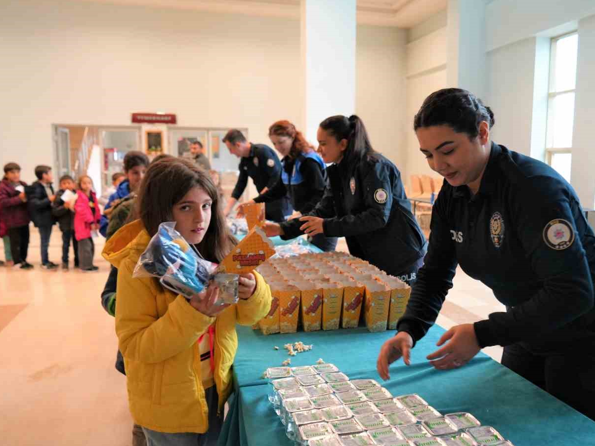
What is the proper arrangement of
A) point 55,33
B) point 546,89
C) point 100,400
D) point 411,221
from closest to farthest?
point 411,221 → point 100,400 → point 546,89 → point 55,33

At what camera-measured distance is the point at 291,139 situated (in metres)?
3.65

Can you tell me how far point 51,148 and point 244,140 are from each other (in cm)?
786

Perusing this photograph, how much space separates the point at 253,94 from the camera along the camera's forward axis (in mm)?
11416

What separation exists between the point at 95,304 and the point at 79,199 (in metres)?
1.99

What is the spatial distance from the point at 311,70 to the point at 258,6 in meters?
4.35

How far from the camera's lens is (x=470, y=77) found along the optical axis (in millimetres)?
8387

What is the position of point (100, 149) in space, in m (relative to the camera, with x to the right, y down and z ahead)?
(-4.31, -1.62, 11.18)

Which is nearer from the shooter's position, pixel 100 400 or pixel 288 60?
pixel 100 400

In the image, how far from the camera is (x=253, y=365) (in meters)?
1.48

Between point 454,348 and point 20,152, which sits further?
point 20,152

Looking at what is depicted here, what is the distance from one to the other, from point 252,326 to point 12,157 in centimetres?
1059

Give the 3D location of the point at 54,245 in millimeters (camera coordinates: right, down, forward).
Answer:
(-4197, 398, 8840)

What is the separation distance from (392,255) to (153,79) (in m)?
9.78

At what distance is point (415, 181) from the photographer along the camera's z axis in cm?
1099

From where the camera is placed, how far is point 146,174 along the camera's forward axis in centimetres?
138

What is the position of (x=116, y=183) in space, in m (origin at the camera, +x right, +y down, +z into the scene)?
(-2.41, -0.53, 6.79)

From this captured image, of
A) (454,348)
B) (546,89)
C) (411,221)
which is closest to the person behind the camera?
(454,348)

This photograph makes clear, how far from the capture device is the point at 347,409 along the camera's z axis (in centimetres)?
112

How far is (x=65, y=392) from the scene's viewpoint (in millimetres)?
3081

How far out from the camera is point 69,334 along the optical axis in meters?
4.15

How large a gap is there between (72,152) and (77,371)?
880 cm

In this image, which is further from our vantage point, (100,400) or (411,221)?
(100,400)
